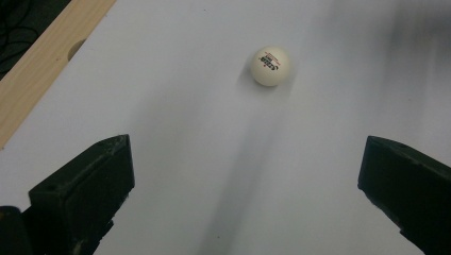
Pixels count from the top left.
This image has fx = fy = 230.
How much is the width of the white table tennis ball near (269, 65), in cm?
The span of the white table tennis ball near (269, 65) from edge to edge is 3.7 centimeters.
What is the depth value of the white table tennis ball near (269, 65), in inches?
In this image, the depth of the white table tennis ball near (269, 65) is roughly 8.7 inches.
